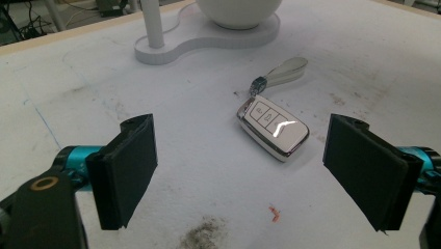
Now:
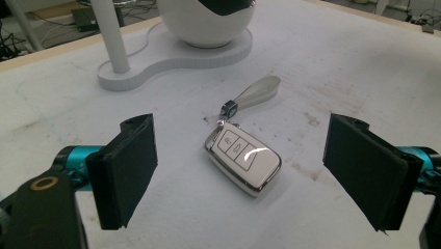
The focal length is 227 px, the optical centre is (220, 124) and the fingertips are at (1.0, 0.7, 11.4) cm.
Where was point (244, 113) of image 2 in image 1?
[272, 89]
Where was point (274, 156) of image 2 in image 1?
[302, 126]
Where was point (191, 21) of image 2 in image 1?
[225, 1]
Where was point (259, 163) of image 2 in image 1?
[288, 132]
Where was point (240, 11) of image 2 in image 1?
out of view
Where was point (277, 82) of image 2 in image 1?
[304, 64]
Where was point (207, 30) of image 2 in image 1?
[238, 11]
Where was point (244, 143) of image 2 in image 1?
[275, 113]
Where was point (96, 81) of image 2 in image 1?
[133, 54]
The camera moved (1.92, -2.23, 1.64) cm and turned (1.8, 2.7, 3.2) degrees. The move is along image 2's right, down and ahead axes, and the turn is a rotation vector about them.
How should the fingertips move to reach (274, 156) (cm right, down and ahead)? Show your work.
Same point in image 1: (302, 126)
Lens distortion: small
Corrected for the turn = (302, 126) rotated by (-1.8, -2.7, -3.2) degrees = (290, 129)
Shift in y = 129 - 156 = -27 px
Pixels from centre = 129 - 124 = 5 px
Depth = (focal length * move down - pixels from centre * move ahead) / shift = (227 * (-2.23) - 5 * 1.64) / (-27) = (-506.21 - 8.2) / (-27) = -514.41 / (-27) = 19.1 cm
Right of the camera = (x - centre x) * depth / focal length = (274 - 220) * 19.1 / 227 = 4.5 cm
Down from the camera = (y - centre y) * depth / focal length = (156 - 124) * 19.1 / 227 = 2.7 cm
Offset = (right, down, depth) - fingertips = (4.5, 2.7, 19.1) - (1.0, 0.7, 11.4) = (3.5, 2.0, 7.7) cm
Between the fingers? no
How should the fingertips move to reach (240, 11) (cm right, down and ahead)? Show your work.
Same point in image 1: out of view, so can't triangulate
Estimated depth ~ 28.2 cm
Right of the camera ~ 2.5 cm
Down from the camera ~ -14.2 cm
Offset = (right, down, depth) - fingertips = (2.5, -14.2, 28.2) - (1.0, 0.7, 11.4) = (1.5, -14.9, 16.8) cm
Between the fingers? no
